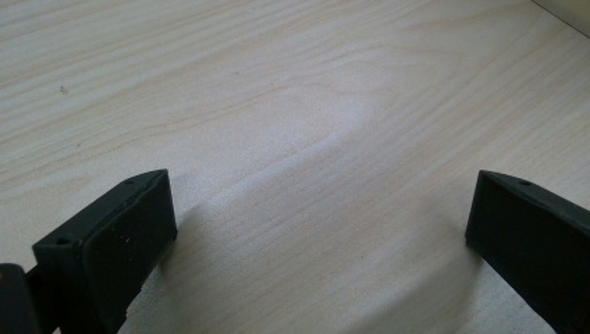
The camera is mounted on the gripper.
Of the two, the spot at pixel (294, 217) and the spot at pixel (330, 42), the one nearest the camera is the spot at pixel (294, 217).
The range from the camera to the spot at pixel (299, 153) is 4.8 inches.
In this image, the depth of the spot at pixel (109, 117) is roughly 4.9 inches.
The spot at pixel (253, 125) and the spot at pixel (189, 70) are 1.7 inches apart.
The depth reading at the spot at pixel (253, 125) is 5.0 inches.
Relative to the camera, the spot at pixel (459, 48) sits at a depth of 5.9 inches.
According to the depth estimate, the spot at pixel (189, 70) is 5.4 inches from the camera.
